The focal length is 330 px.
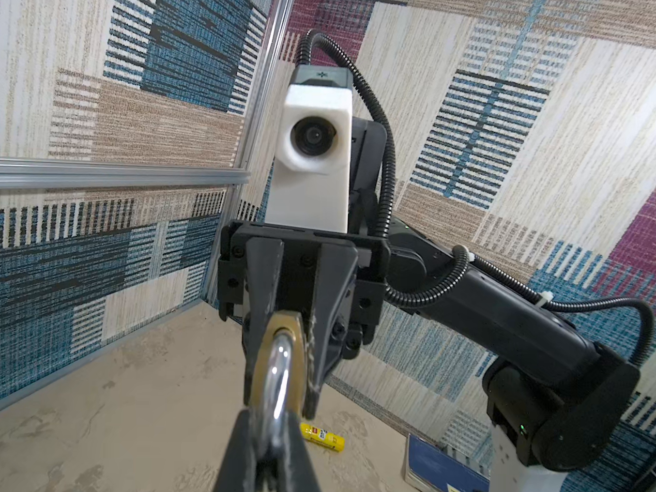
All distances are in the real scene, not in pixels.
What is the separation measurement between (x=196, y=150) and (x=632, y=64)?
78.8cm

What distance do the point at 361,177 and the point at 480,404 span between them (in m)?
0.727

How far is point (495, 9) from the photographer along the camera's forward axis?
0.651m

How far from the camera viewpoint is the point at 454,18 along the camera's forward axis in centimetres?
67.0

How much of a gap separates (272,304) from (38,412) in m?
0.597

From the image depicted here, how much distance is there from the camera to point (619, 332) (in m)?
0.709

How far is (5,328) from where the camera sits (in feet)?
1.459

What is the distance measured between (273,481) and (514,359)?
33.5 cm

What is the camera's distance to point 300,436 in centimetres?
8.2

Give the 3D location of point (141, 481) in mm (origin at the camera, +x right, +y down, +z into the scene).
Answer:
(-286, 337, 458)

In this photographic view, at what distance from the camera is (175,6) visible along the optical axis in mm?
504

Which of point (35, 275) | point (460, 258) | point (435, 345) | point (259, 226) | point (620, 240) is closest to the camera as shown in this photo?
point (259, 226)

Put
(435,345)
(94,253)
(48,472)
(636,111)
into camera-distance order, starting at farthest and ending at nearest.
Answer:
(435,345), (636,111), (94,253), (48,472)

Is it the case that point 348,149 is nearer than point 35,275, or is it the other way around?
point 348,149

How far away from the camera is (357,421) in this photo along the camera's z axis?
2.535 ft

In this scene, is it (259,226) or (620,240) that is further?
(620,240)

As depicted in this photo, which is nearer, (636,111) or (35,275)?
(35,275)

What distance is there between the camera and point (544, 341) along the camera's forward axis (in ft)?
1.107

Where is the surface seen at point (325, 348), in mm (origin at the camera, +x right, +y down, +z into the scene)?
(-2, 40, 138)

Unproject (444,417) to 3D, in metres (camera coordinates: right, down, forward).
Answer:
(0.264, 0.376, 0.830)

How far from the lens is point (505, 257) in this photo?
729 millimetres

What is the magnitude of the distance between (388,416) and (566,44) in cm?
79.1

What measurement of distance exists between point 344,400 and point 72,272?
651mm
